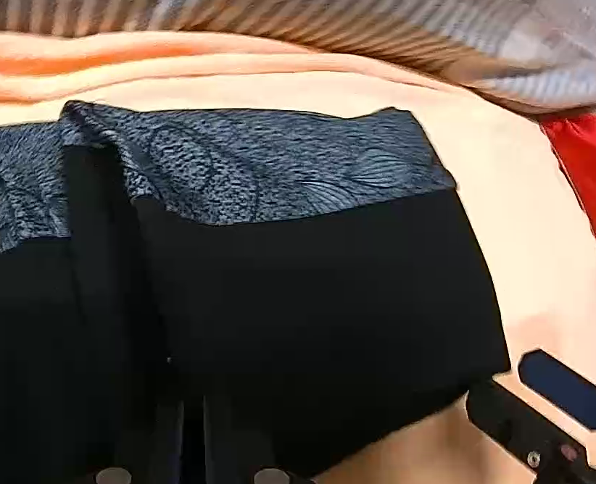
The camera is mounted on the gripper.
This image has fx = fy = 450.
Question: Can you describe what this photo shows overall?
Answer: A black garment or cloth with a patterned blue-grey band along its upper edge lies folded on a peach-coloured fabric. Striped, ribbed-looking fabric runs along the top, and something red shows at the right edge. Dark gripper parts are visible along the bottom and at the lower right.

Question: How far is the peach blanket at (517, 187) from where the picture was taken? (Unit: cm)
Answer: 39.1

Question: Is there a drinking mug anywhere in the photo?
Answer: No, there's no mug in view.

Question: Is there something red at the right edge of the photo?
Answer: Yes, a bit of red material shows at the right edge.

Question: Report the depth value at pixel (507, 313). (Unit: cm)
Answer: 32.2

